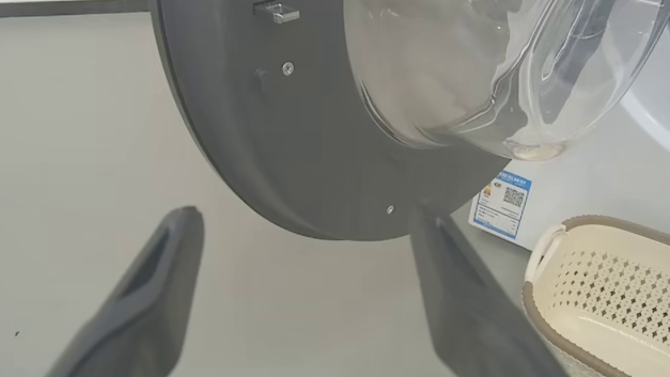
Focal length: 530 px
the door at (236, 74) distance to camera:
23.1 cm
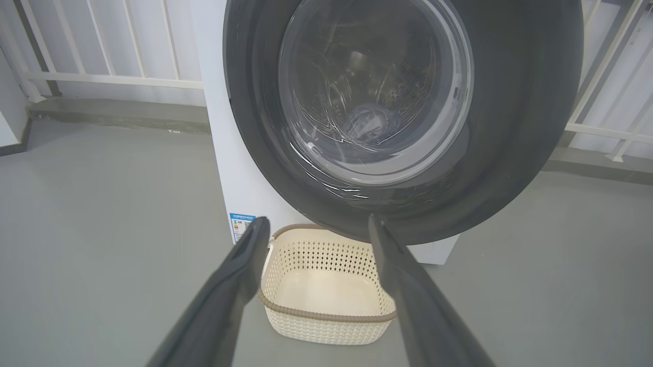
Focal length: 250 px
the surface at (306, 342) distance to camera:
47.9 cm
